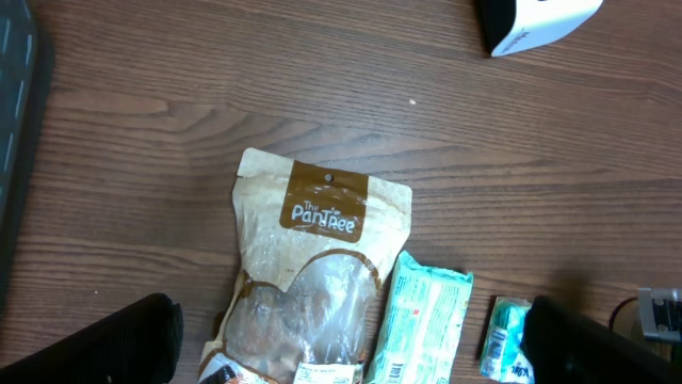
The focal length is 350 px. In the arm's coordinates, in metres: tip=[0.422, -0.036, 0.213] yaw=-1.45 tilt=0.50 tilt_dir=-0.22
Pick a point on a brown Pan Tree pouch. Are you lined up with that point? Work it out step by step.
Brown Pan Tree pouch: at (323, 217)
Going straight down, the gripper lands at: (299, 237)
Error right in the picture: about 0.020 m
Error up in the picture: about 0.016 m
Picture right, in the arm's axes = (cos(yaw), sin(yaw)) = (cos(-1.45), sin(-1.45)) = (0.121, -0.993)
Picture up, in the arm's axes = (-sin(yaw), cos(yaw)) = (0.993, 0.121)
Move = error right * picture right + error up * picture up = 0.020 * (0.121, -0.993) + 0.016 * (0.993, 0.121) = (0.018, -0.018) m
Target = tip + move = (0.422, -0.036) + (0.018, -0.018) = (0.440, -0.054) m
Distance to move = sqrt(0.018^2 + (-0.018)^2) = 0.025 m
Lined up (within 0.02 m)? 0.025 >= 0.02, so no
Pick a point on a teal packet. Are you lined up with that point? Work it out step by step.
Teal packet: at (420, 332)
Going straight down, the gripper lands at: (299, 237)
Error right in the picture: about 0.109 m
Error up in the picture: about -0.087 m
Picture right, in the arm's axes = (cos(yaw), sin(yaw)) = (cos(-1.45), sin(-1.45)) = (0.121, -0.993)
Picture up, in the arm's axes = (-sin(yaw), cos(yaw)) = (0.993, 0.121)
Move = error right * picture right + error up * picture up = 0.109 * (0.121, -0.993) + (-0.087) * (0.993, 0.121) = (-0.073, -0.119) m
Target = tip + move = (0.422, -0.036) + (-0.073, -0.119) = (0.349, -0.155) m
Distance to move = sqrt((-0.073)^2 + (-0.119)^2) = 0.140 m
Lined up (within 0.02 m)? 0.140 >= 0.02, so no
